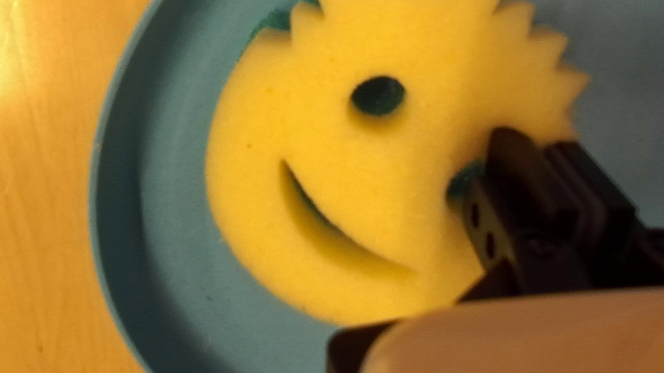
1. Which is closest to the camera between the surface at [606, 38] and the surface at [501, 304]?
surface at [501, 304]
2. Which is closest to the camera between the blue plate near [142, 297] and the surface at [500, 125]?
surface at [500, 125]
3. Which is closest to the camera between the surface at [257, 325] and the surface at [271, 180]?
surface at [271, 180]
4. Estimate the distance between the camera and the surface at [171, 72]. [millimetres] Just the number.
173
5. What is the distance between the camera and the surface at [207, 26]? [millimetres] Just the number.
170
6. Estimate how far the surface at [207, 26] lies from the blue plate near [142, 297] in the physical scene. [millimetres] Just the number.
95
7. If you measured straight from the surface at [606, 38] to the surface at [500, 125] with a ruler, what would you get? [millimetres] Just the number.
66
